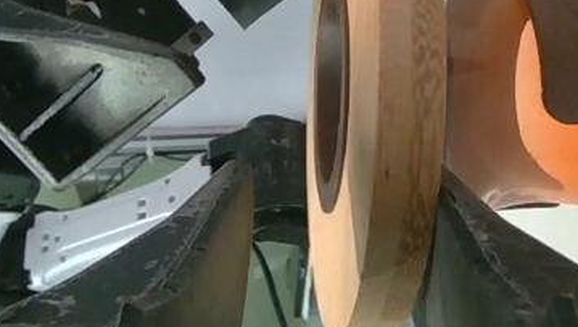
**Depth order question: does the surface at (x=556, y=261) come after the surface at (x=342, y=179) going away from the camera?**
no

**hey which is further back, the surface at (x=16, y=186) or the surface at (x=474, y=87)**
the surface at (x=16, y=186)

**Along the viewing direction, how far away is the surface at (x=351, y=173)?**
147 millimeters

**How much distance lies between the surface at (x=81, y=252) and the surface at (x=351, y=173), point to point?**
451 millimeters

